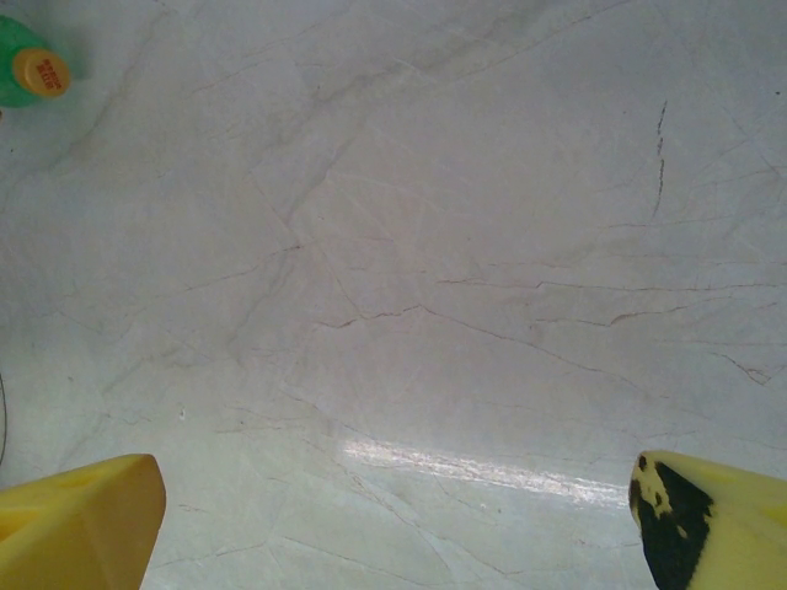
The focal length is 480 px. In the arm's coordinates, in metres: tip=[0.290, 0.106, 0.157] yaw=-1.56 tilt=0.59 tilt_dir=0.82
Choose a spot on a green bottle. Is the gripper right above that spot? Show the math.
Green bottle: pixel (33, 74)
Spot straight below the gripper: (532, 353)
Gap right in the picture: about -0.322 m
Gap up in the picture: about 0.173 m
Picture right, in the arm's axes = (cos(yaw), sin(yaw)) = (cos(-1.56), sin(-1.56)) = (0.011, -1.000)
Picture up, in the arm's axes = (-sin(yaw), cos(yaw)) = (1.000, 0.011)
Move = gap right * picture right + gap up * picture up = -0.322 * (0.011, -1.000) + 0.173 * (1.000, 0.011) = (0.169, 0.324) m
Target = tip + move = (0.290, 0.106) + (0.169, 0.324) = (0.459, 0.430) m
Distance to move = sqrt(0.169^2 + 0.324^2) = 0.365 m
Lined up (within 0.02 m)? 0.365 >= 0.02, so no
